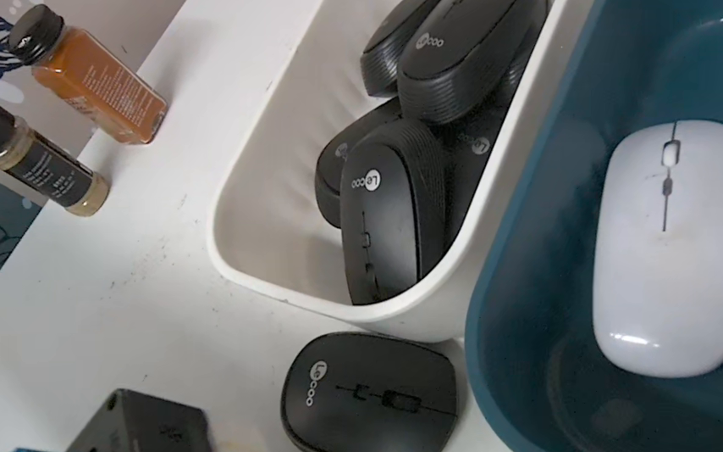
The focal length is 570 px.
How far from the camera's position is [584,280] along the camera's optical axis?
0.25m

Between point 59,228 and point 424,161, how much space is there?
0.40 metres

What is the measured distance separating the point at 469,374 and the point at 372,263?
9.6 centimetres

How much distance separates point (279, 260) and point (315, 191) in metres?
0.05

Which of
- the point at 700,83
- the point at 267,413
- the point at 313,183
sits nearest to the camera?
the point at 700,83

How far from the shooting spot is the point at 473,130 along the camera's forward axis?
0.29 meters

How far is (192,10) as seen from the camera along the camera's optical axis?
2.021ft

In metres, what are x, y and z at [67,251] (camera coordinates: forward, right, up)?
(0.523, -0.240, -0.024)

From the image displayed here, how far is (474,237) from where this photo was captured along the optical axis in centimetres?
22.3

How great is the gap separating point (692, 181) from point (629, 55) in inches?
2.80

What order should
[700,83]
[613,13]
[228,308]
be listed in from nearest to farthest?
[613,13] → [700,83] → [228,308]

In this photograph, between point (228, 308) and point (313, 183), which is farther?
point (228, 308)

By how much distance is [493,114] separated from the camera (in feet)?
0.97

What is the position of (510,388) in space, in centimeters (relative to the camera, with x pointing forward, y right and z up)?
(20.2, 5.6, -5.7)

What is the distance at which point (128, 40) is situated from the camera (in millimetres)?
672

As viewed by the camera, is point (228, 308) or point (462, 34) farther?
point (228, 308)

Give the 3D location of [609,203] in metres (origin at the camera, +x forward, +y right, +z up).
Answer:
(0.236, 0.109, 0.009)

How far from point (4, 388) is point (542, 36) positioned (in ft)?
1.51

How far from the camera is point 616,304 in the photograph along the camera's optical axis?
0.22 metres

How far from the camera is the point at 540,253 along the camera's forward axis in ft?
0.74

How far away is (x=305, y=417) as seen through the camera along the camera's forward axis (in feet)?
0.88

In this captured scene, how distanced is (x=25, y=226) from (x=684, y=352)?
0.64 m

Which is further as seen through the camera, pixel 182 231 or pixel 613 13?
pixel 182 231
